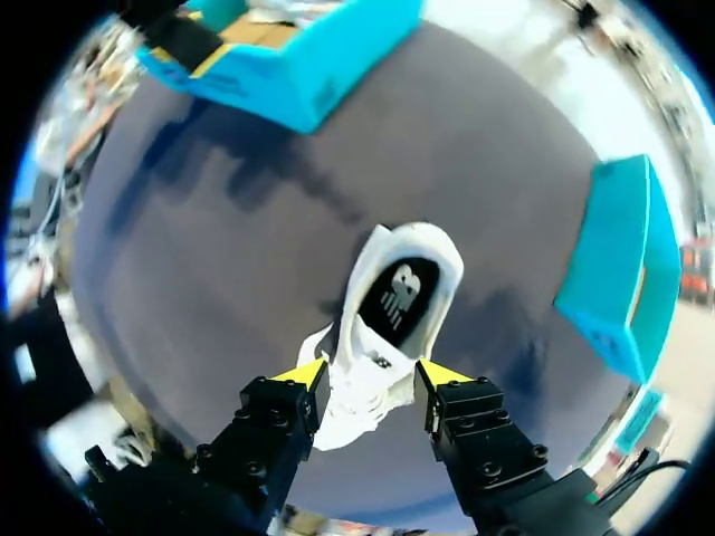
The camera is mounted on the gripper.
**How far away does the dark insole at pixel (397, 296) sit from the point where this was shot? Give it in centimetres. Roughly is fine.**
About 23cm

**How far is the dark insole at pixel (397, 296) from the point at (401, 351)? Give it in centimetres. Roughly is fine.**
About 5cm

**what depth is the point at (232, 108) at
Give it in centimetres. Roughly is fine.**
About 23cm

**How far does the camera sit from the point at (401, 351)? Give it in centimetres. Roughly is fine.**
About 21cm

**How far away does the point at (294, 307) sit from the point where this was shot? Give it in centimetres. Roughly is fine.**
About 26cm

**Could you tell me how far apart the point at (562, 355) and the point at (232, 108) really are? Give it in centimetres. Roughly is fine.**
About 66cm

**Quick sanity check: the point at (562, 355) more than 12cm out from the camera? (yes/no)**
Yes

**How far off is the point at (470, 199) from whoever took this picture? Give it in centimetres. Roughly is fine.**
About 26cm

